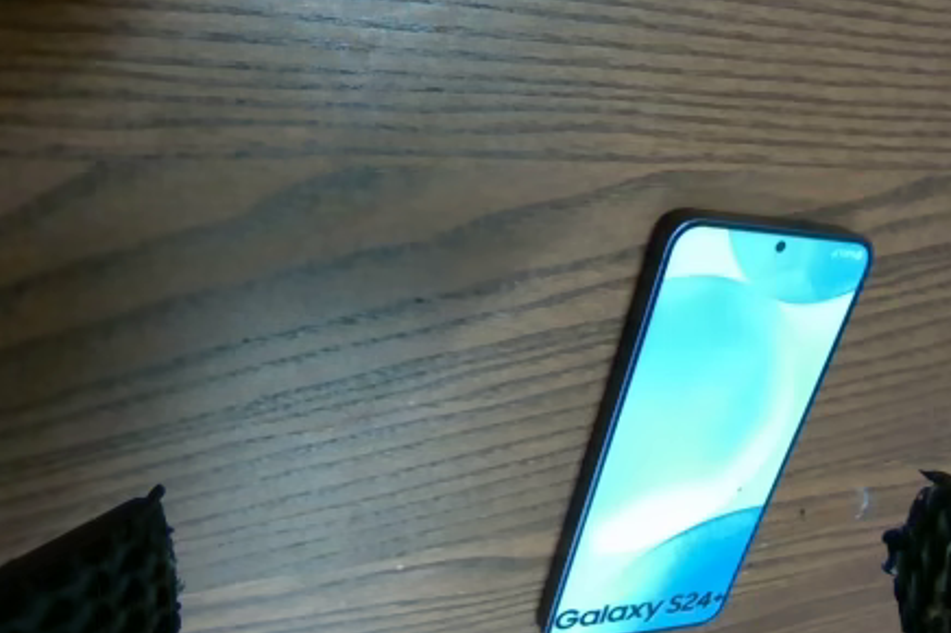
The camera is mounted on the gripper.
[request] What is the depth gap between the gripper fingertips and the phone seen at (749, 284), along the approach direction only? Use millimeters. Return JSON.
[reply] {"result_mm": 113}
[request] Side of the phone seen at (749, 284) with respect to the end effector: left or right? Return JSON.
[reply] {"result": "right"}
